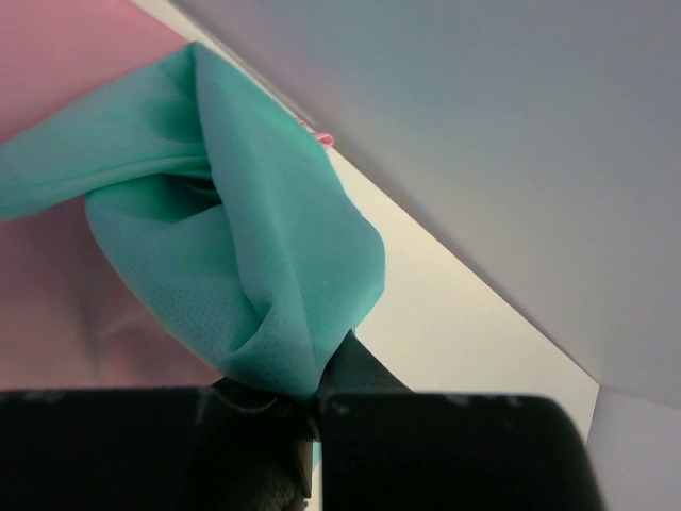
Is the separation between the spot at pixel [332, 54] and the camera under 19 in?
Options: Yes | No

Yes

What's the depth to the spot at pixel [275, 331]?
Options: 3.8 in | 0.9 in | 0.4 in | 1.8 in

3.8 in

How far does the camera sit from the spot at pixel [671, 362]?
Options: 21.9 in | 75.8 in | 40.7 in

21.9 in

